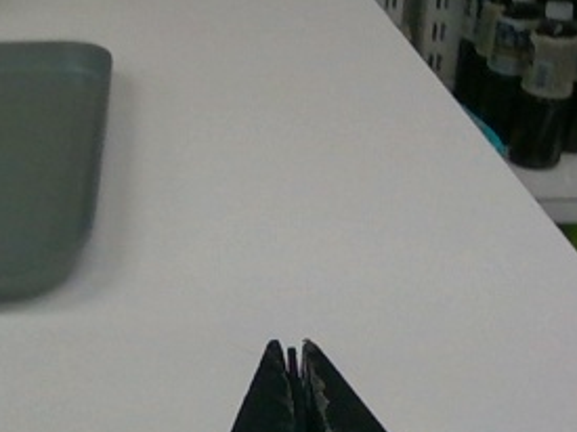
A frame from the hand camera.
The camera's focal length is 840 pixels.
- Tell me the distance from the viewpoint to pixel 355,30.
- 61.6 cm.
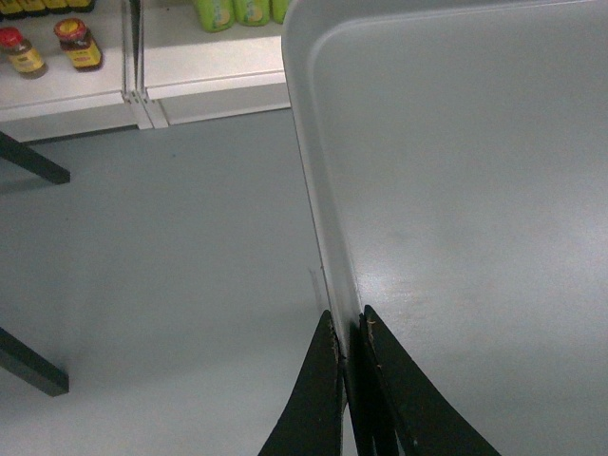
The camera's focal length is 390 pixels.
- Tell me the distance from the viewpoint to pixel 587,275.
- 10.8 cm.
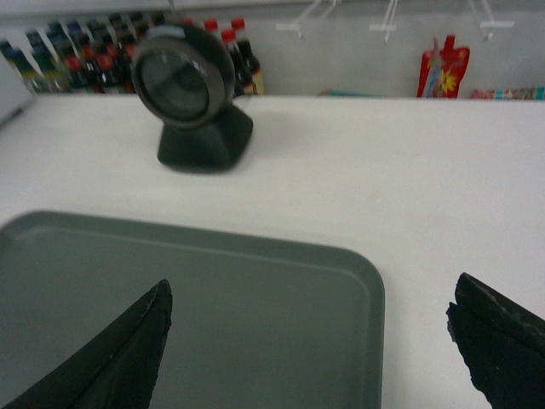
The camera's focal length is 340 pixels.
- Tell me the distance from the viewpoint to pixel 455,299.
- 9.5 cm.
